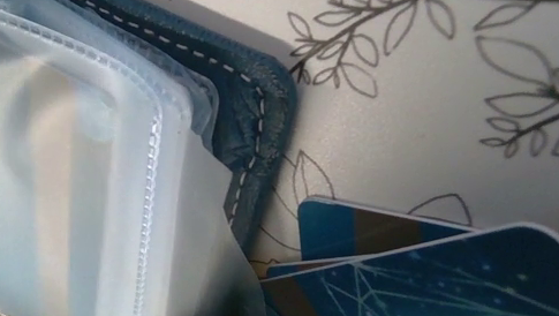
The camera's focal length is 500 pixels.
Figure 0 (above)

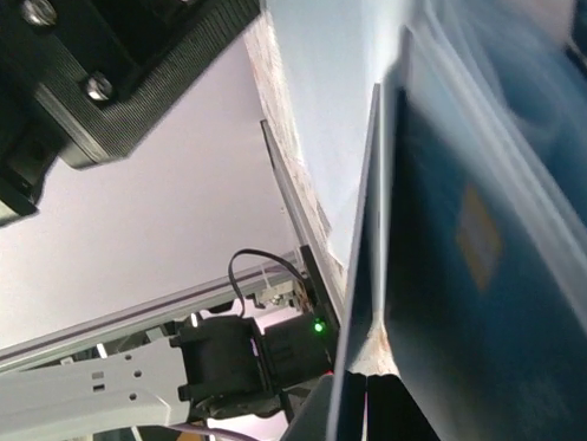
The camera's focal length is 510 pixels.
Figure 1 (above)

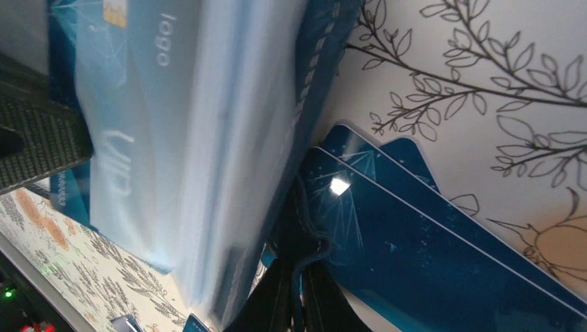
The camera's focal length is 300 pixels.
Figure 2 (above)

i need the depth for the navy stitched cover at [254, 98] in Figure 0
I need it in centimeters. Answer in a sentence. From where the picture was taken, the navy stitched cover at [254, 98] in Figure 0 is about 6.5 centimeters away.
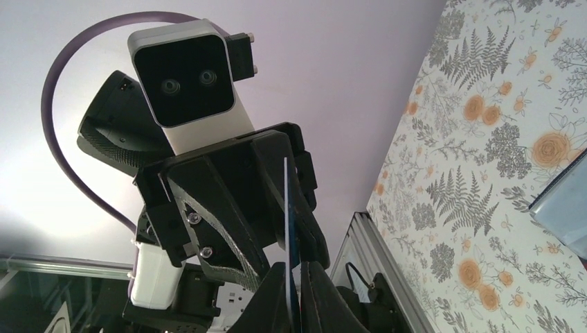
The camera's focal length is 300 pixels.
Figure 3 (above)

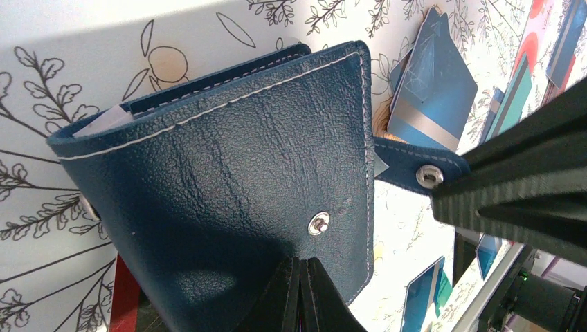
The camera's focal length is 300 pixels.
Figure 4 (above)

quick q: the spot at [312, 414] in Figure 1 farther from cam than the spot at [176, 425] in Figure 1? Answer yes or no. No
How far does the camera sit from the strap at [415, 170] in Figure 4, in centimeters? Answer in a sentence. The camera depth at the strap at [415, 170] in Figure 4 is 11.1 centimeters.
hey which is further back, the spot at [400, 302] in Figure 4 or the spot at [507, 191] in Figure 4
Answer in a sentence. Of the pair the spot at [400, 302] in Figure 4 and the spot at [507, 191] in Figure 4, the one farther out is the spot at [400, 302] in Figure 4.
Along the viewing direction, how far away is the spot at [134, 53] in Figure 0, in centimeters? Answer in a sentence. From where the picture was taken, the spot at [134, 53] in Figure 0 is about 6.9 centimeters away.
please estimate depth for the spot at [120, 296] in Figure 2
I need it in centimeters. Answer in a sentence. The spot at [120, 296] in Figure 2 appears at a camera distance of 21.6 centimeters.
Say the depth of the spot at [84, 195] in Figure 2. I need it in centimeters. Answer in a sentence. Measured from the camera, the spot at [84, 195] in Figure 2 is 10.3 centimeters away.
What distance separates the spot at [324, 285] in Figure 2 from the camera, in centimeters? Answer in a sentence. In camera coordinates, the spot at [324, 285] in Figure 2 has a depth of 7.2 centimeters.
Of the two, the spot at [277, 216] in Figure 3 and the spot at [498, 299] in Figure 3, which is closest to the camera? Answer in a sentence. Out of the spot at [277, 216] in Figure 3 and the spot at [498, 299] in Figure 3, closest to the camera is the spot at [277, 216] in Figure 3.
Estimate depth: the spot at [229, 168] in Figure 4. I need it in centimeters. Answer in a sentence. From the lens, the spot at [229, 168] in Figure 4 is about 6.9 centimeters away.
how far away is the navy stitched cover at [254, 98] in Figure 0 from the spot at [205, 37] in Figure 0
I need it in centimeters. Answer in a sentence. The vector from the spot at [205, 37] in Figure 0 to the navy stitched cover at [254, 98] in Figure 0 has a length of 1.1 centimeters.
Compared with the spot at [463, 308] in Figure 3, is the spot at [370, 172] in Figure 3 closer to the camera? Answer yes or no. No
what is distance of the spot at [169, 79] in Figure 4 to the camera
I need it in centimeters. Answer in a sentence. In camera coordinates, the spot at [169, 79] in Figure 4 has a depth of 7.5 centimeters.
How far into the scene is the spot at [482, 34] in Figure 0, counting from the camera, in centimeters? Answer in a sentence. Along the camera's viewing axis, the spot at [482, 34] in Figure 0 is 5.1 centimeters out.
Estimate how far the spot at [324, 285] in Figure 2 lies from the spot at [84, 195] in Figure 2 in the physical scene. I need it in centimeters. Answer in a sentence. A string stretched from the spot at [84, 195] in Figure 2 to the spot at [324, 285] in Figure 2 would measure 8.9 centimeters.
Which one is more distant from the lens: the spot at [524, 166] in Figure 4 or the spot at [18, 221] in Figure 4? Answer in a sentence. Of the spot at [524, 166] in Figure 4 and the spot at [18, 221] in Figure 4, the more remote from the camera is the spot at [524, 166] in Figure 4.
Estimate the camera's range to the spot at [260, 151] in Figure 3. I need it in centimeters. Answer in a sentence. The estimated depth of the spot at [260, 151] in Figure 3 from the camera is 15.6 centimeters.
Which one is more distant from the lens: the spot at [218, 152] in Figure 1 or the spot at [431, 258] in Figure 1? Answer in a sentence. Given the spot at [218, 152] in Figure 1 and the spot at [431, 258] in Figure 1, the farther one from the lens is the spot at [218, 152] in Figure 1.
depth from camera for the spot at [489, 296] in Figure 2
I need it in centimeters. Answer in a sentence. Looking through the camera, the spot at [489, 296] in Figure 2 is about 6.9 centimeters away.
